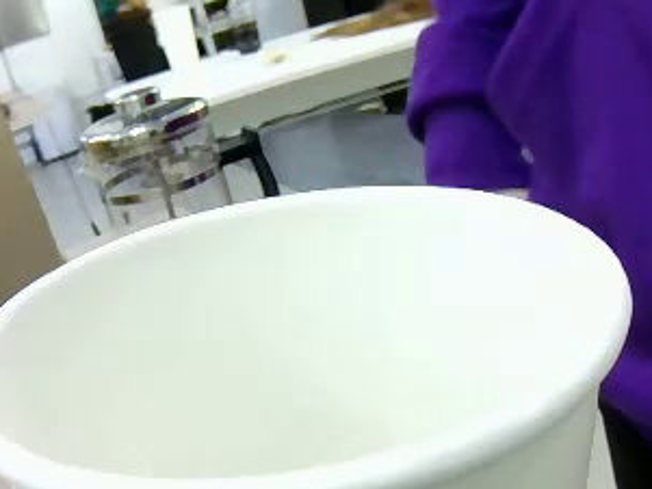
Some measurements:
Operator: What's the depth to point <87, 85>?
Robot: Maybe 228.2 in.
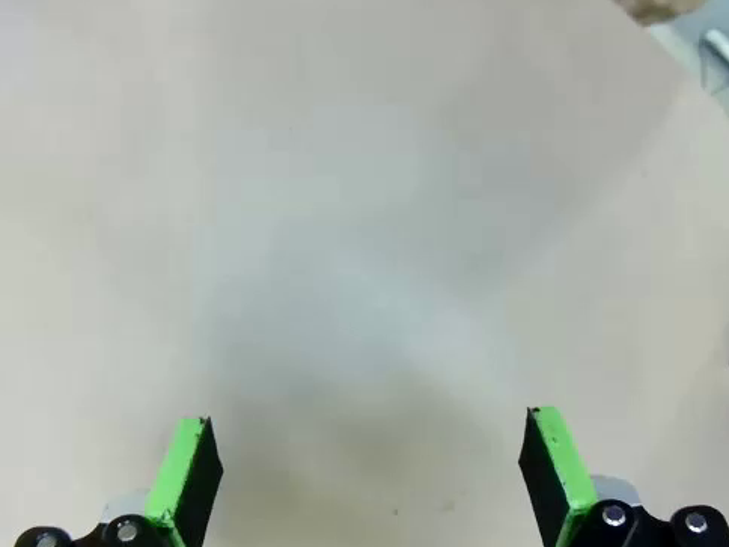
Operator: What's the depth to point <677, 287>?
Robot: Maybe 11.2 in.
